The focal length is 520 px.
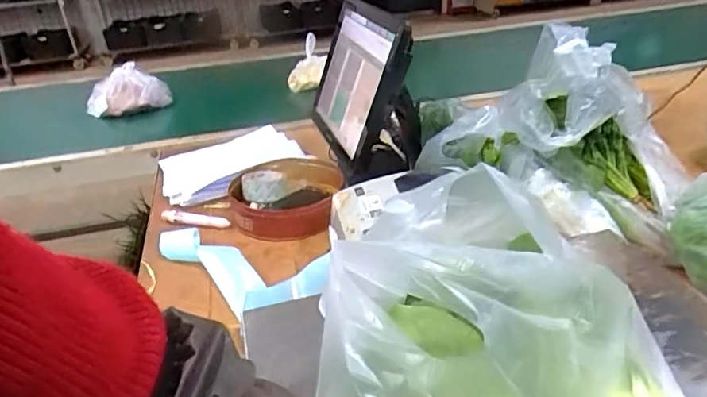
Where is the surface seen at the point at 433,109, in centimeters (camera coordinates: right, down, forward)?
(16.6, -18.4, 108.6)

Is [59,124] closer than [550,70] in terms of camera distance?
No

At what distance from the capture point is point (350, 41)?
1086mm

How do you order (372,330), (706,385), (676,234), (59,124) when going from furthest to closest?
(59,124), (676,234), (706,385), (372,330)

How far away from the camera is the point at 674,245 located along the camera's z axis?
0.827 meters

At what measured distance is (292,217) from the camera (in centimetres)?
100.4

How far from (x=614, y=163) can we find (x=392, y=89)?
1.518 ft

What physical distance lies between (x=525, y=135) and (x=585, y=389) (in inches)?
24.87

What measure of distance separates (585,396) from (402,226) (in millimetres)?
174

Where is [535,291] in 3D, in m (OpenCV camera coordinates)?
(0.131, 0.067, 0.377)

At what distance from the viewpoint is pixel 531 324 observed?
1.161ft

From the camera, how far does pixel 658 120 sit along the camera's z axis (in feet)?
4.733

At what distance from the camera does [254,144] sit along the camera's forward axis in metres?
1.348

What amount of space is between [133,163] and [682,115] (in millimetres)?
1482

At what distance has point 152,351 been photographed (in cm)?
27.1

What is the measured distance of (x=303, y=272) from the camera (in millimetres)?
864

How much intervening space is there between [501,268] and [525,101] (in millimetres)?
700

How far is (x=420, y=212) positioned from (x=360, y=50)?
684 mm

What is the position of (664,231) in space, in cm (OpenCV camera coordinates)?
(50.9, 5.4, 85.7)

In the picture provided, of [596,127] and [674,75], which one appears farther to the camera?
[674,75]

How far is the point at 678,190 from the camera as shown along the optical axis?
0.919 m

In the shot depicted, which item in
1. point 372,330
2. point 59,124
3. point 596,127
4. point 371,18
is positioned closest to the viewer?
point 372,330
